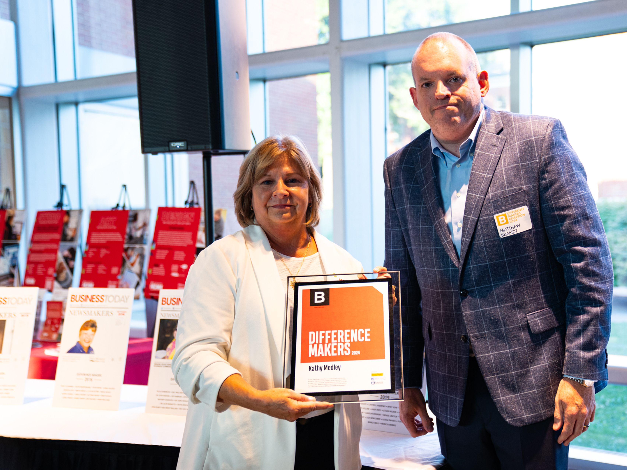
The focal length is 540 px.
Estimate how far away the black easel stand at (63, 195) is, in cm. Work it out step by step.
Opposite edges: (65, 184), (57, 209)
True span ≈ 20.4 cm
Span in the image = sqrt((65 - 57)^2 + (209 - 184)^2) = 26 px
Distance from the camera = focal length * true span / span in the image = 540 * 20.4 / 26 = 423.7 cm
